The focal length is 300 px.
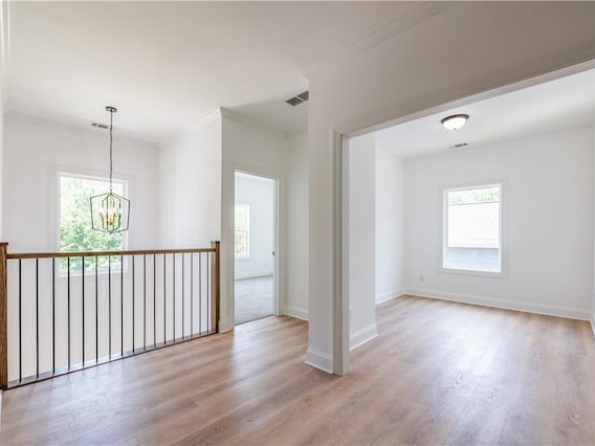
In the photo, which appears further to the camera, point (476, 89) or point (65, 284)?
point (65, 284)

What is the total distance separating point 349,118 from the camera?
2.49 meters

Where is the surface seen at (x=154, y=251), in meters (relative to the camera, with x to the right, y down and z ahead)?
(-1.61, 0.32, 3.29)

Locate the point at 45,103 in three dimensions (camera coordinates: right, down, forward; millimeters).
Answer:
(-3050, -1450, 3498)

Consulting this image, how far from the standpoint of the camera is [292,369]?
2650 millimetres

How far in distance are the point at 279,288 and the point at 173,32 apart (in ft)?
11.1

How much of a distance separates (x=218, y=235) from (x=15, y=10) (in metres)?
2.61

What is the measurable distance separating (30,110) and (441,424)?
5458 mm

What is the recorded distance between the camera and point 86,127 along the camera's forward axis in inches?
170

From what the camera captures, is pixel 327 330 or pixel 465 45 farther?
pixel 327 330

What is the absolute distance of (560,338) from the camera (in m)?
3.47

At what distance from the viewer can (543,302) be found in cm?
455

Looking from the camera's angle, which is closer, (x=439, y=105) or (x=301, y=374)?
(x=439, y=105)

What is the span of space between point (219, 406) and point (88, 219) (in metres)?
3.89

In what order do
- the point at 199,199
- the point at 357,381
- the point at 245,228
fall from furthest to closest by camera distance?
the point at 245,228
the point at 199,199
the point at 357,381

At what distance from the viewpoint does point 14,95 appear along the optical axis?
3292mm

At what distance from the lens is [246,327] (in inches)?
154

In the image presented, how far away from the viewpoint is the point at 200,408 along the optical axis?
6.69ft

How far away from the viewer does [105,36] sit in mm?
2284

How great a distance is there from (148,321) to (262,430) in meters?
3.74

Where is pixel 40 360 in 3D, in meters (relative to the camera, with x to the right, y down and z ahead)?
(-3.59, 1.92, 4.03)

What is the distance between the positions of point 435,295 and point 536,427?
388 cm

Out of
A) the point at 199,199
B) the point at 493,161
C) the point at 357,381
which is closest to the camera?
the point at 357,381
